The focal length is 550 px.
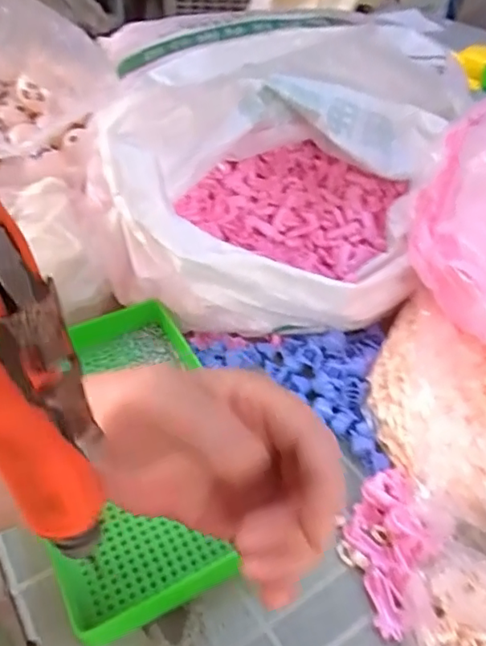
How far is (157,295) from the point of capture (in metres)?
0.496

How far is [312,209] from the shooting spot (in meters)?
0.620

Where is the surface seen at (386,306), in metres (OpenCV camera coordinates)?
(0.125, -0.015, 0.481)

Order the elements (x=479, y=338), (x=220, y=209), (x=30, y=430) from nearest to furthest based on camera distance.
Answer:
(x=30, y=430) < (x=479, y=338) < (x=220, y=209)

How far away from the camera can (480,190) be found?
336 millimetres

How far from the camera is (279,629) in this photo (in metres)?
0.339

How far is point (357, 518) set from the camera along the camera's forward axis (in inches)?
14.96

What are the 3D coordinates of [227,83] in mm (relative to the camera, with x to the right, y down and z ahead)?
(-15, -239, 551)

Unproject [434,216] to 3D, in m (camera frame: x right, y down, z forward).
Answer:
(0.152, -0.085, 0.440)

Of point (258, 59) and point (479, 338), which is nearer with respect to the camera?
point (479, 338)

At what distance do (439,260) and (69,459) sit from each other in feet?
1.059

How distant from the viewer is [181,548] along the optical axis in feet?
1.195

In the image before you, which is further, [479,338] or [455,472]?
[479,338]

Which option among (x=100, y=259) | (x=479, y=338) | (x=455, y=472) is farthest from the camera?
(x=100, y=259)

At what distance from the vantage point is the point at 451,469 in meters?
0.358

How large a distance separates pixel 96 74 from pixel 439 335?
0.489m

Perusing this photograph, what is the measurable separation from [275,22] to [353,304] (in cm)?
38.7

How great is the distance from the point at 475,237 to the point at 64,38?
18.68 inches

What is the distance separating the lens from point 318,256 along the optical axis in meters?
0.588

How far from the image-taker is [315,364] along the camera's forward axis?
0.468m

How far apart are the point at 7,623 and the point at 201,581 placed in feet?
1.627

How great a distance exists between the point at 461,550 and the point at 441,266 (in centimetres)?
20.1

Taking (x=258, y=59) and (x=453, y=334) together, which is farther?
(x=258, y=59)
